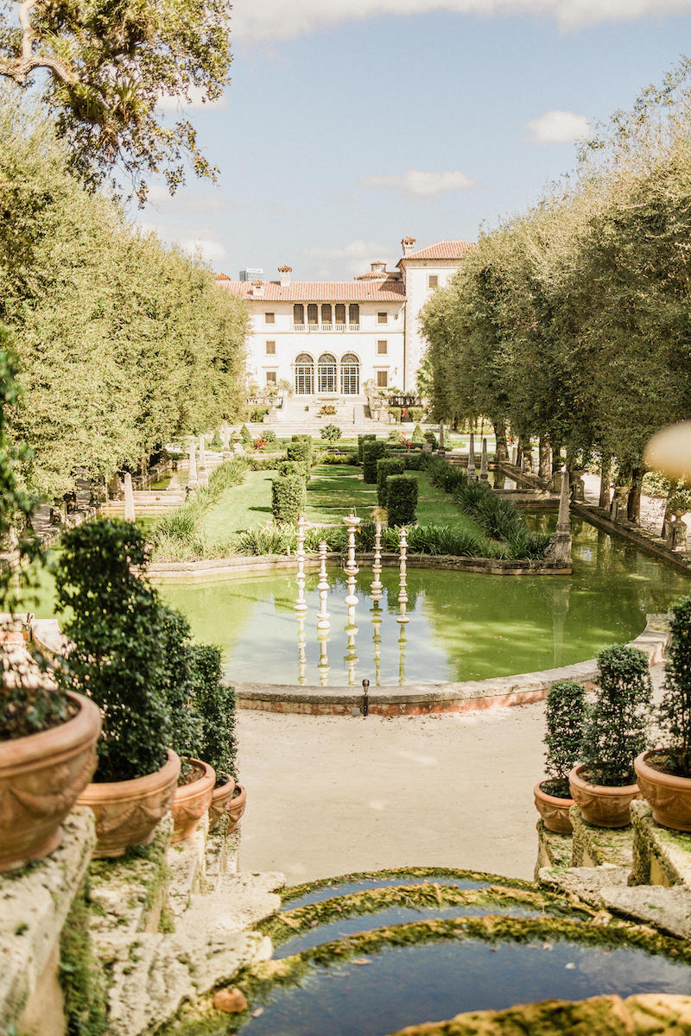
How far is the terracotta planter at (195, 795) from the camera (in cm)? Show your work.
Edges: (195, 758), (176, 843)
True span ~ 38.8 cm
Span in pixels = sqrt((195 - 176)**2 + (843 - 758)**2) = 87 px
Focal length ~ 890 px
Depth = focal length * true span / span in pixels = 890 * 38.8 / 87 = 396.9 cm
